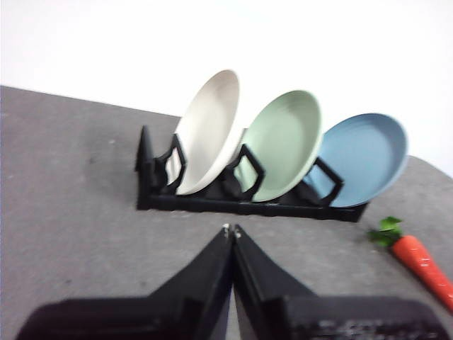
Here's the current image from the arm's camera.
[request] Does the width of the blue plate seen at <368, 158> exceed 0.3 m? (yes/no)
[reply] no
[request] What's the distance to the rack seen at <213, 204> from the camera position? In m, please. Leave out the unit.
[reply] 0.490
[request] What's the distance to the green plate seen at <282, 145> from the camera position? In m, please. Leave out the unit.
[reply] 0.546
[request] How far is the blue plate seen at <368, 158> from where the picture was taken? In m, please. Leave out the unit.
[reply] 0.581
